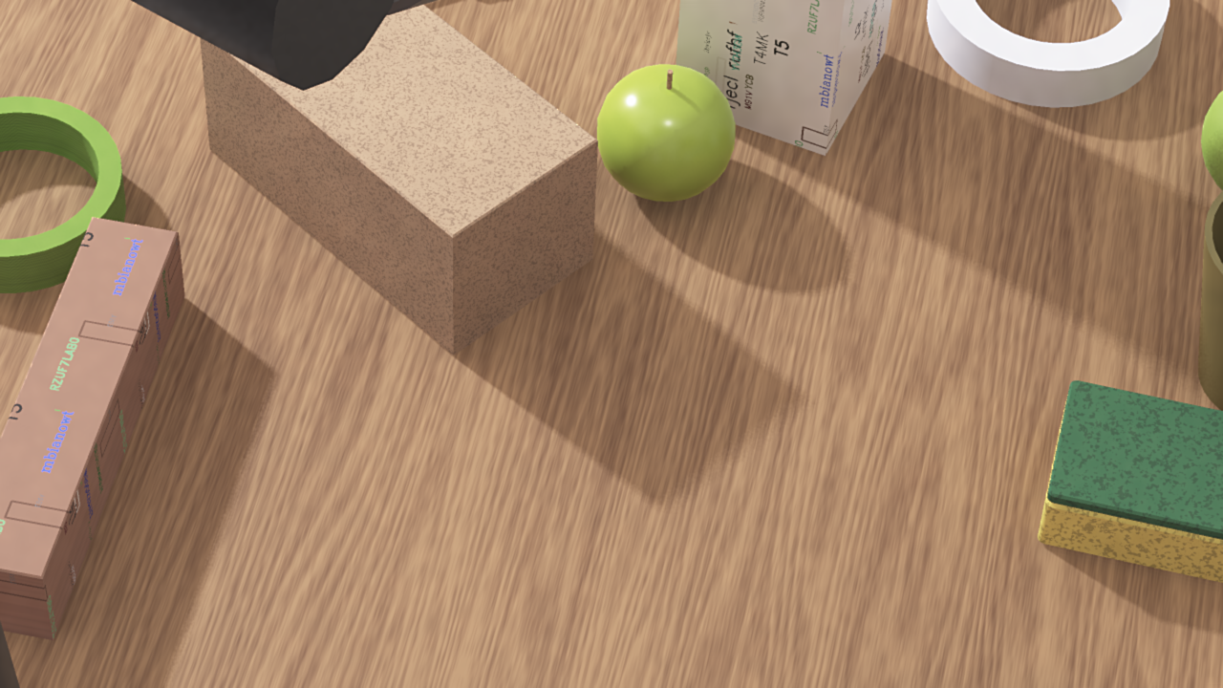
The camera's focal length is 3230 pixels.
**whether the spot at (362, 12) is farther from the viewer than the spot at (202, 270)
Answer yes or no.**
No

**What's the camera's distance to the spot at (489, 208)?**
Approx. 4.4 ft

**How far off is the box at (418, 172) from whoever took this picture?**
Approx. 4.4 ft

**The spot at (1194, 514) — depth?**
Approx. 4.3 ft

